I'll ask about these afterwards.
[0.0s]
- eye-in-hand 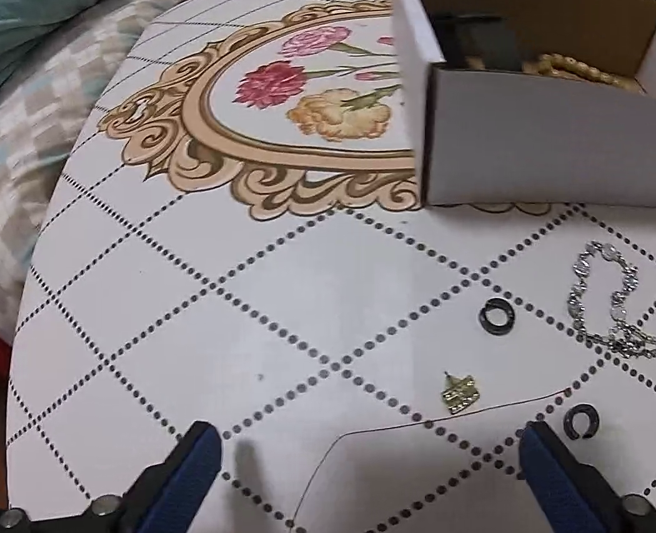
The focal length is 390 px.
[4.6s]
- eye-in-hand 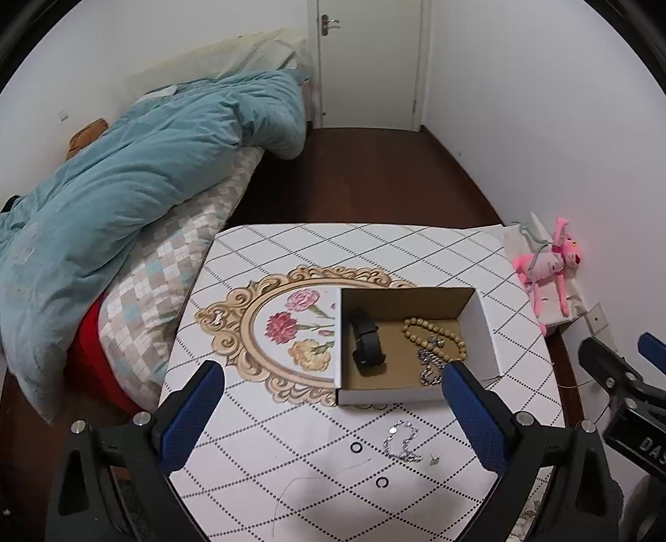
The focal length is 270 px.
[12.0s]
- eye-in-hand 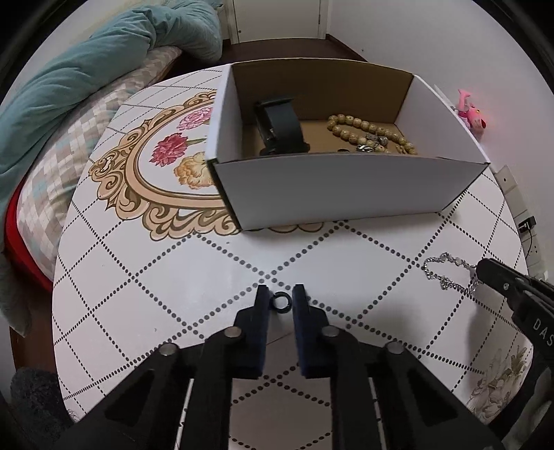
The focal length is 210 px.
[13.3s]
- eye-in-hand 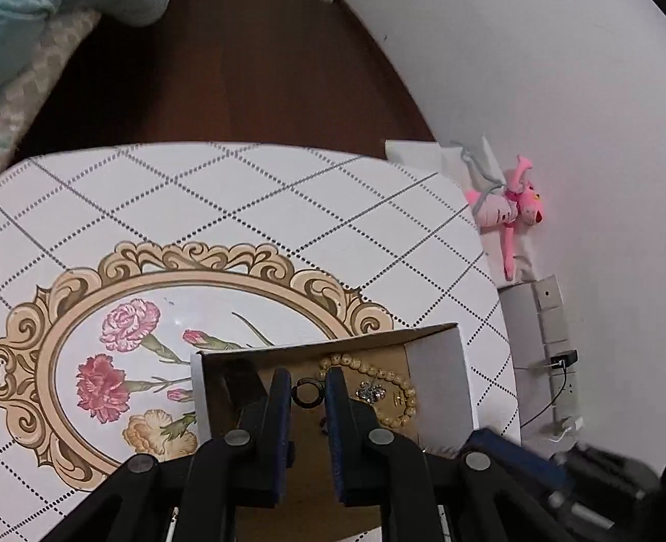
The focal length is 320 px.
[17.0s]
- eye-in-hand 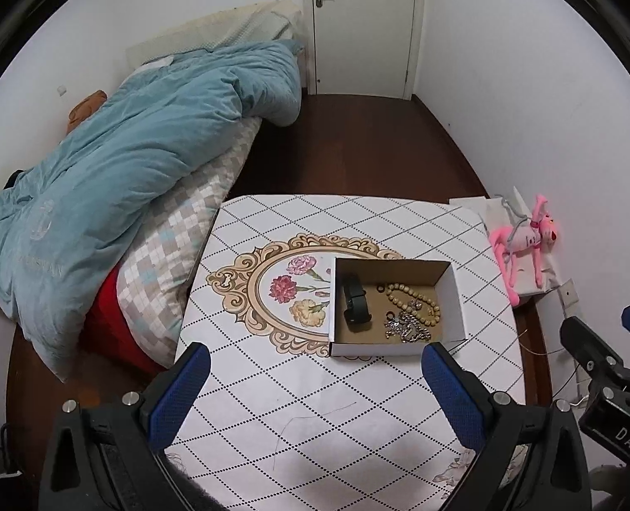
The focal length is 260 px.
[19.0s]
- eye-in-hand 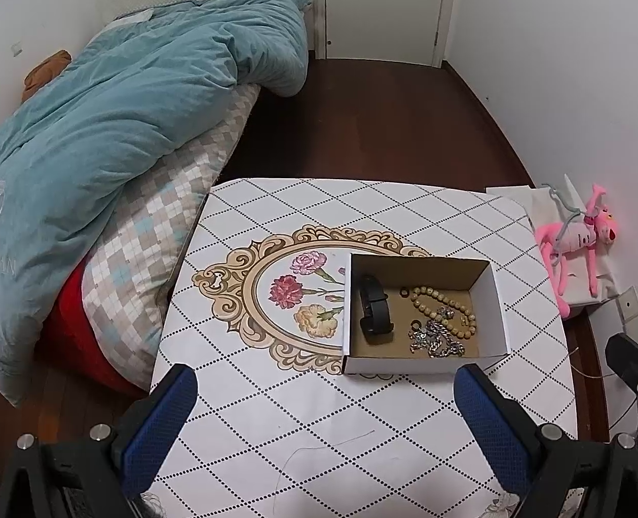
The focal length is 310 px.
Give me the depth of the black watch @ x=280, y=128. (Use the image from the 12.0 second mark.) approx. 12.5 centimeters
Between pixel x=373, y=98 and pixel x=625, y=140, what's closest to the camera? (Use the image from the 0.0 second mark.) pixel x=625, y=140
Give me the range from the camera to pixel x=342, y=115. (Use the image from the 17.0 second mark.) approx. 168.0 centimeters
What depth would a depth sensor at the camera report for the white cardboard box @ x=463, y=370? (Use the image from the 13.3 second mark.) approx. 20.5 centimeters
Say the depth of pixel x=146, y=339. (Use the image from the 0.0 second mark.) approx. 15.1 centimeters
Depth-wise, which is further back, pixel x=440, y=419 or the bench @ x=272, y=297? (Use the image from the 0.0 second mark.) the bench @ x=272, y=297
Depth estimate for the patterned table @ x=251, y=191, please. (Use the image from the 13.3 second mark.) approx. 26.8 centimeters
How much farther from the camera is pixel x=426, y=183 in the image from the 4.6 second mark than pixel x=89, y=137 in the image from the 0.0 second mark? 122.4 centimeters
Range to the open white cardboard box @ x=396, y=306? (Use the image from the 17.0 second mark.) approx. 37.3 centimeters
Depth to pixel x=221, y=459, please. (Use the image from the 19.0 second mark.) approx. 28.1 centimeters
